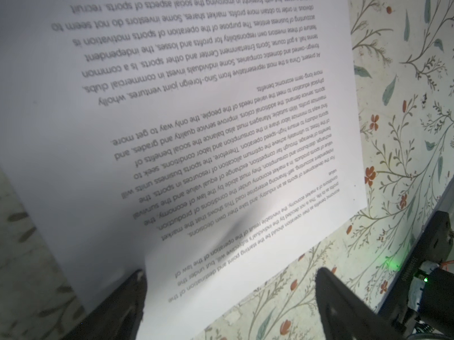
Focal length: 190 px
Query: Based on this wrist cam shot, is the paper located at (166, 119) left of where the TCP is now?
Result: Yes.
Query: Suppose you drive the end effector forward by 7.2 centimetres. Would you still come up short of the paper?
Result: No.
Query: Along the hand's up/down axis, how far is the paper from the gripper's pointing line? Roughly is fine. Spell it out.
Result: Up by seven centimetres.
